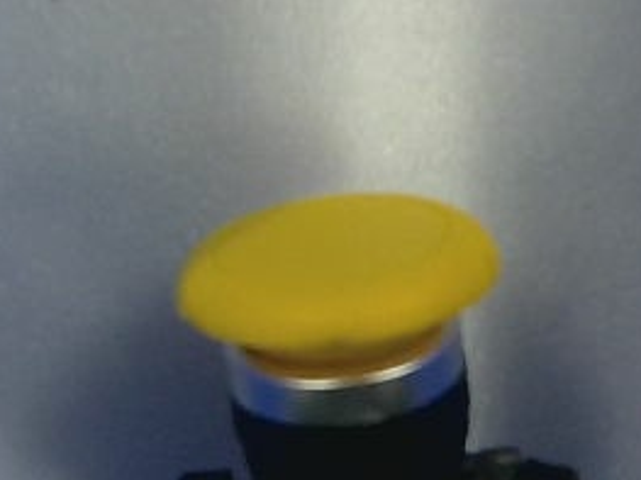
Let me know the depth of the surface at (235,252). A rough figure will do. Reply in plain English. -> Seen from the camera, the surface at (235,252) lies at a depth of 15cm.
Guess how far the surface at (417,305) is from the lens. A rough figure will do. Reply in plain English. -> The depth at the surface at (417,305) is 14cm.
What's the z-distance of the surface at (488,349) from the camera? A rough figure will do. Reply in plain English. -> In camera coordinates, the surface at (488,349) has a depth of 18cm.
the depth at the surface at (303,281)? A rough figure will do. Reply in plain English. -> The depth at the surface at (303,281) is 14cm.
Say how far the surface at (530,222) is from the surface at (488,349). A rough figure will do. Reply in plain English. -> Straight-line distance, the surface at (530,222) to the surface at (488,349): 2cm.
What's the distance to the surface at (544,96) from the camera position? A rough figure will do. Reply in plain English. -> Seen from the camera, the surface at (544,96) lies at a depth of 17cm.
